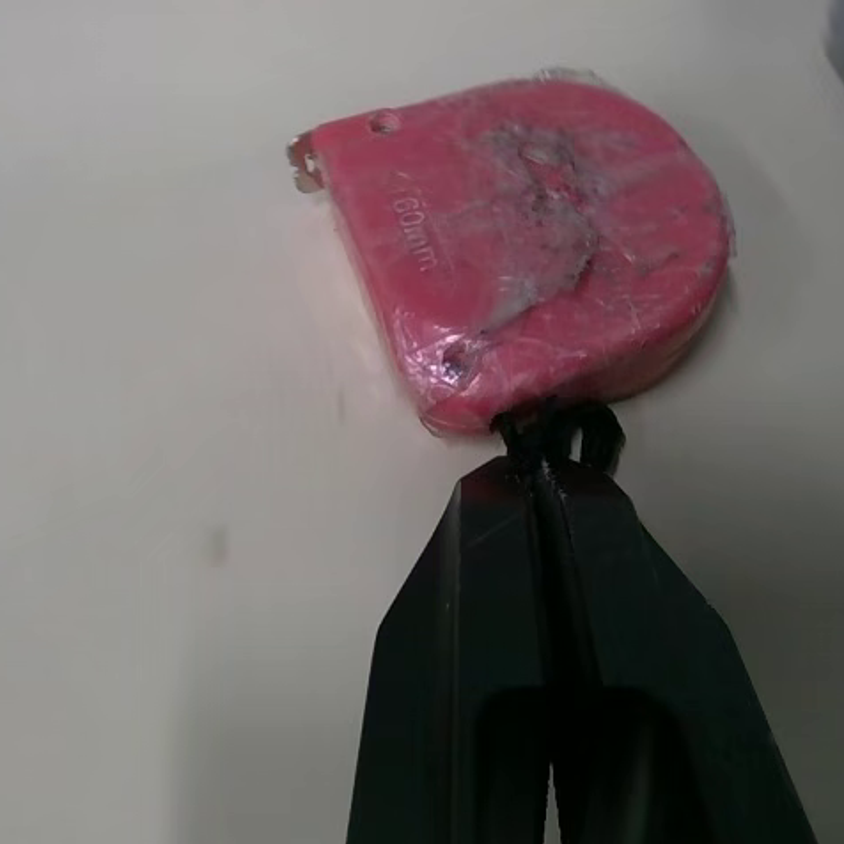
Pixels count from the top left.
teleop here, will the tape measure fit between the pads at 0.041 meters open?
No

